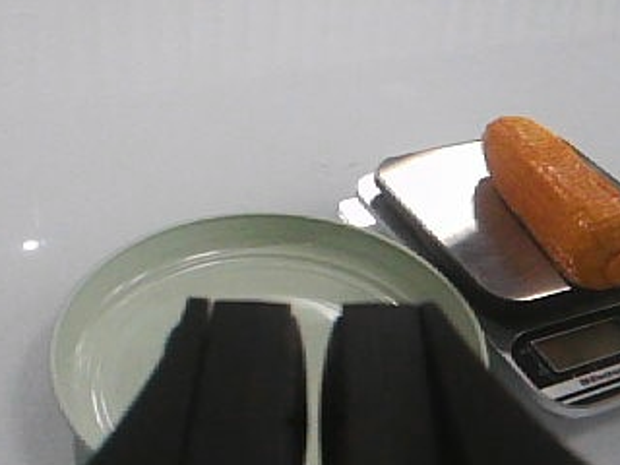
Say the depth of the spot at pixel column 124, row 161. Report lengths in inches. About 24 in.
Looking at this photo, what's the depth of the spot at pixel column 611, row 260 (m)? About 0.45 m.
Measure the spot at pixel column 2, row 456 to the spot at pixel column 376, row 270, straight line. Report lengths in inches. About 8 in.
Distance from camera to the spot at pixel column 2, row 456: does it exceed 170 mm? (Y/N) Y.
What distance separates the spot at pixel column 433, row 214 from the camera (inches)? About 20 in.
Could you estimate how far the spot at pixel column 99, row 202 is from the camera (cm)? About 57 cm.
